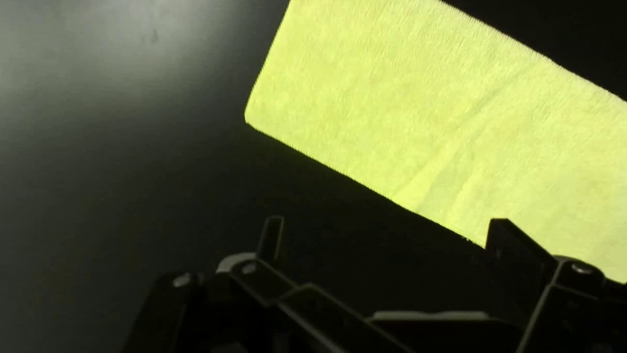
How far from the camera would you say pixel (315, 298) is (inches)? I'd say 3.7 in.
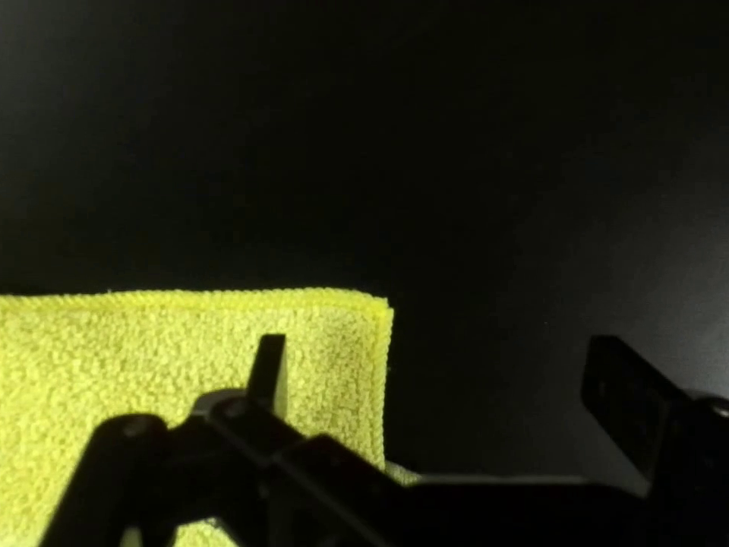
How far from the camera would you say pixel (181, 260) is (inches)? I'd say 6.8 in.
